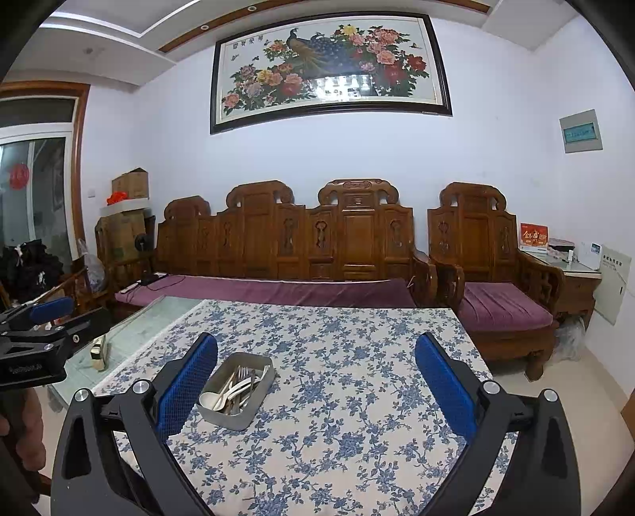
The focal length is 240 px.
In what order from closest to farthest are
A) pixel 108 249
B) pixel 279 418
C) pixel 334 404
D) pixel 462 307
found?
1. pixel 279 418
2. pixel 334 404
3. pixel 462 307
4. pixel 108 249

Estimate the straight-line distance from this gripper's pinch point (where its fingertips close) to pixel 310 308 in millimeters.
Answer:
828

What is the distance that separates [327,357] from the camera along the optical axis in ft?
2.12

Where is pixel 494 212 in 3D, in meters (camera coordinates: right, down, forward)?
(1.213, -0.379, 1.306)

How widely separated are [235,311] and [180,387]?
92.5 centimetres

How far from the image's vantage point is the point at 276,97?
1.45 meters

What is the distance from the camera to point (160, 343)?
68.7cm

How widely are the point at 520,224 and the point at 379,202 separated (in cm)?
108.2

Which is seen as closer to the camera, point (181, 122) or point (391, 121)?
point (391, 121)

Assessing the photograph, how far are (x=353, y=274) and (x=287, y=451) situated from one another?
1257 mm

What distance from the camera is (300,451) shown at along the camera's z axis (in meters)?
0.36

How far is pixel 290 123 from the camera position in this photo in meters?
1.50

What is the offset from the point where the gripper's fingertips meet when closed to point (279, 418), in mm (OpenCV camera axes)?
(-77, 280, 312)

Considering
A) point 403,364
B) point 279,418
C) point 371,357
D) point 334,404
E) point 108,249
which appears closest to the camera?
point 279,418

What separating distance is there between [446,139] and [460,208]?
0.48m

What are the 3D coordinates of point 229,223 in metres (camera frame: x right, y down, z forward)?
(-0.643, -0.333, 1.729)

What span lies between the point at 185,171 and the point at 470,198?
2.21 meters

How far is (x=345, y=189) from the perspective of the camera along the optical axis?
152.6 cm

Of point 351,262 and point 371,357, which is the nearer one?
point 371,357

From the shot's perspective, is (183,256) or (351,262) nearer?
(351,262)

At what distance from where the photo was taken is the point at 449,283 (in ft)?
3.33

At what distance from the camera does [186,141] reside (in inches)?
66.49

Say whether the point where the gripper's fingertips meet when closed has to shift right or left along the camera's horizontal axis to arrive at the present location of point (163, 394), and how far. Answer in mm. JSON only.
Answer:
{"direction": "left", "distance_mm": 55}

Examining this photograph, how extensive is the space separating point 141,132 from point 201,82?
2.847 feet

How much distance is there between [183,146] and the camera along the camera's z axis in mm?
1707

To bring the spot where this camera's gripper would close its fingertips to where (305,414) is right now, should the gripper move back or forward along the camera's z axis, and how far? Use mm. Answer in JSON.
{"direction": "forward", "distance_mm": 323}

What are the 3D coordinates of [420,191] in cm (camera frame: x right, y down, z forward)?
(68.5, -50.0, 144.3)
